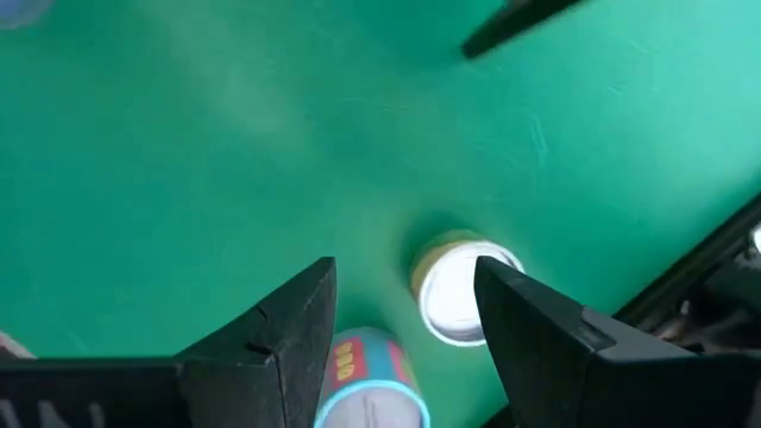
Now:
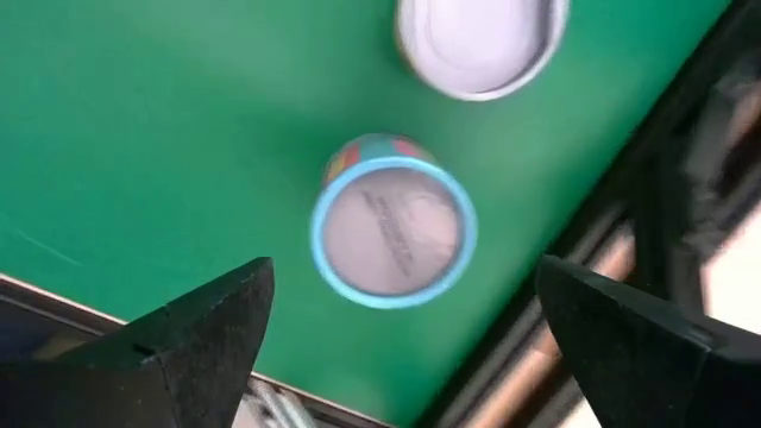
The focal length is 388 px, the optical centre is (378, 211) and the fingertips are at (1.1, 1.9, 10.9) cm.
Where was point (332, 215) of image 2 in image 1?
[333, 410]
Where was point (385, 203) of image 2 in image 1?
[371, 407]
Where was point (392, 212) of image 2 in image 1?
[374, 413]
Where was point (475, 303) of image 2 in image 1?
out of view
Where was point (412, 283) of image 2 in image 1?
out of view
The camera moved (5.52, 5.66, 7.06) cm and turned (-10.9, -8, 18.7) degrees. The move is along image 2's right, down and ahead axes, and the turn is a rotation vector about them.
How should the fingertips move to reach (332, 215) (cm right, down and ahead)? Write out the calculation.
In image 1: (333, 410)
Lens distortion: small
With the camera's turn undone = (333, 410) rotated by (10.9, 8, -18.7) degrees = (438, 321)
Parallax in x = 438 - 332 = 106 px
Pixels from centre = 438 - 378 = 60 px
Depth = (focal length × move right - pixels from centre × move ahead) / parallax = (388 × 5.52 - 60 × 7.06) / 106 = (2141.76 - 423.6) / 106 = 1718.16 / 106 = 16.2 cm
Right of the camera = (x - centre x) × depth / focal length = (332 - 378) × 16.2 / 388 = -1.9 cm
Down from the camera = (y - centre y) × depth / focal length = (215 - 211) × 16.2 / 388 = 0.2 cm
From the fingertips = (right, down, depth) - fingertips = (-1.9, 0.2, 16.2) - (1.1, 1.9, 10.9) = (-3.0, -1.7, 5.3) cm
If I closed now, would that point be between the fingertips? no
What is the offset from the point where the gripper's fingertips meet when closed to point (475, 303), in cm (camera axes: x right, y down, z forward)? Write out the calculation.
In image 1: out of view, so can't triangulate
Estimated depth ≈ 24.1 cm
Right of the camera = (x - centre x) × depth / focal length = (475 - 378) × 24.1 / 388 = 6.0 cm
Down from the camera = (y - centre y) × depth / focal length = (303 - 211) × 24.1 / 388 = 5.7 cm
From the fingertips = (right, down, depth) - fingertips = (6.0, 5.7, 24.1) - (1.1, 1.9, 10.9) = (4.9, 3.8, 13.2) cm
If I closed now, would that point be between the fingertips? no
